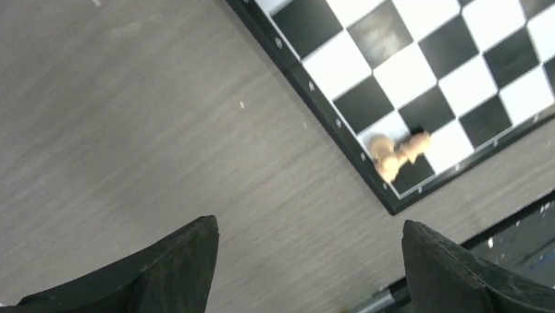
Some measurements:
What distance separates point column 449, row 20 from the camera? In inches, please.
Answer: Estimated at 9 in.
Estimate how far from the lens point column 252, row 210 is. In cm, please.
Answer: 31 cm or so.
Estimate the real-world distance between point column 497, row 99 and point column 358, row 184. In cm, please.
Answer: Estimated: 12 cm.
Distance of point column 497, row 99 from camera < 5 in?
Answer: nope
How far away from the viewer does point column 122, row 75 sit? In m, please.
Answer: 0.26 m or so.
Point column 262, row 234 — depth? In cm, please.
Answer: Close to 33 cm.
